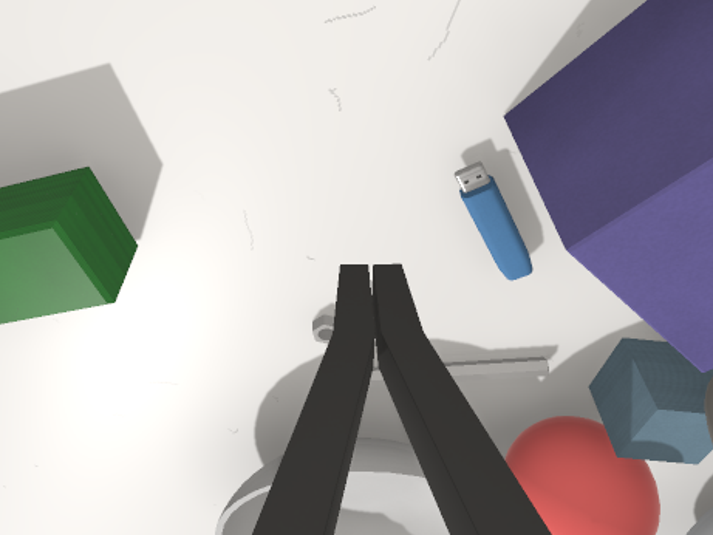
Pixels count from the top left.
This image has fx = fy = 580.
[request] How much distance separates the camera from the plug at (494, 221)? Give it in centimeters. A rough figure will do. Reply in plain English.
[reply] The plug at (494, 221) sits 17 centimeters from the camera.
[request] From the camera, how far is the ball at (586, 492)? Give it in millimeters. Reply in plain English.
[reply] The camera is separated from the ball at (586, 492) by 215 millimeters.
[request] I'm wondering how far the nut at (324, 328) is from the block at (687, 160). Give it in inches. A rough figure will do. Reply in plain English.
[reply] Between the block at (687, 160) and the nut at (324, 328), the distance is 5 inches.
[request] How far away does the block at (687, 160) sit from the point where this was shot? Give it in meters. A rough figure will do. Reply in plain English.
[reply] In camera coordinates, the block at (687, 160) has a depth of 0.11 meters.
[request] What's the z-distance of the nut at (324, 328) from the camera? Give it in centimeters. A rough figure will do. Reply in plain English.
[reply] The distance between the lens and the nut at (324, 328) is 21 centimeters.
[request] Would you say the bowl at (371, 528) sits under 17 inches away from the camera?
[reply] yes
